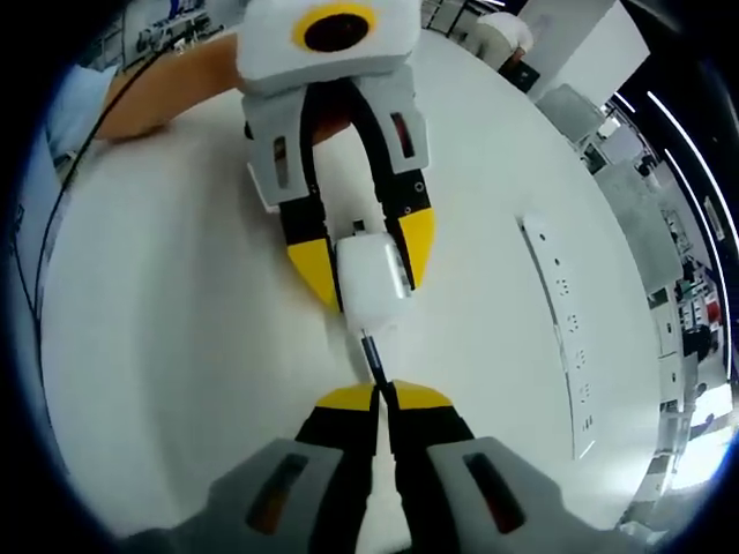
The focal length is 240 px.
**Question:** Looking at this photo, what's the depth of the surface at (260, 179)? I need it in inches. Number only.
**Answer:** 4.1

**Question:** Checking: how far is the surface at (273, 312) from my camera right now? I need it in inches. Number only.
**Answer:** 5.3

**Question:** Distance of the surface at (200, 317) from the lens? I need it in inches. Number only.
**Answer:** 4.6

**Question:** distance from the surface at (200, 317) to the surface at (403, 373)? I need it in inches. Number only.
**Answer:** 5.2

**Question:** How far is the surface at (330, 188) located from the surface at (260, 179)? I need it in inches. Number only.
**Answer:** 3.2

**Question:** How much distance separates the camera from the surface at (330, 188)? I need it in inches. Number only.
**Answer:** 7.1

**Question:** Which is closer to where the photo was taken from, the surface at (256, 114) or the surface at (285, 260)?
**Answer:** surface at (256, 114)

